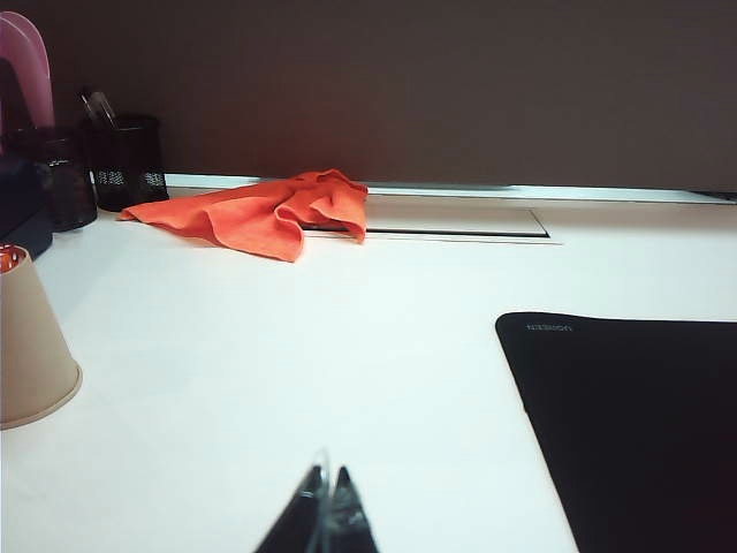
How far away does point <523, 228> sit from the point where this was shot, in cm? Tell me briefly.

The distance from the camera to point <523, 228> is 62.6 cm.

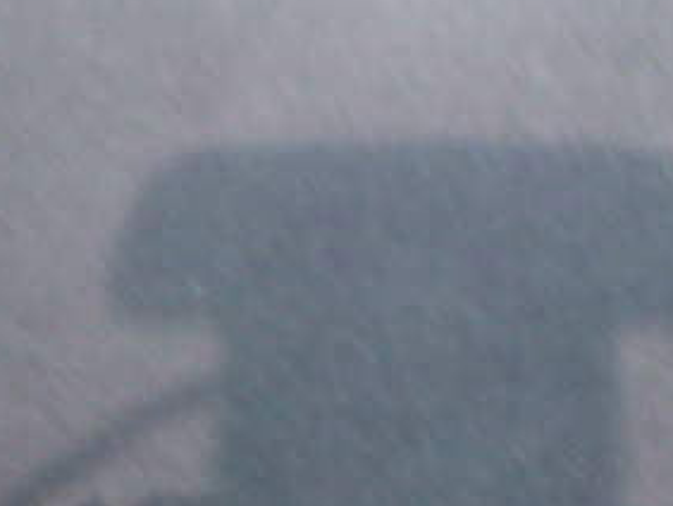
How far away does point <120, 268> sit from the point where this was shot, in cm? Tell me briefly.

The distance from the camera to point <120, 268> is 15.9 cm.

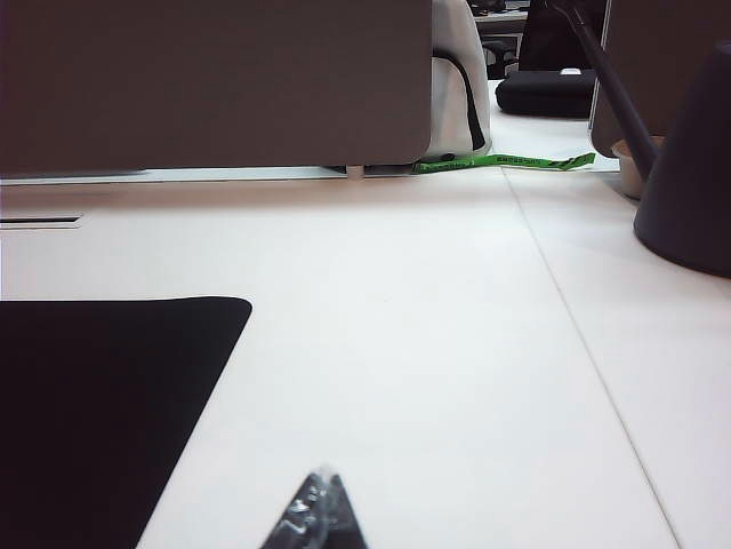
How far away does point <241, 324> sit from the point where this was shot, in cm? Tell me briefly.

The distance from the camera to point <241, 324> is 40.7 cm.

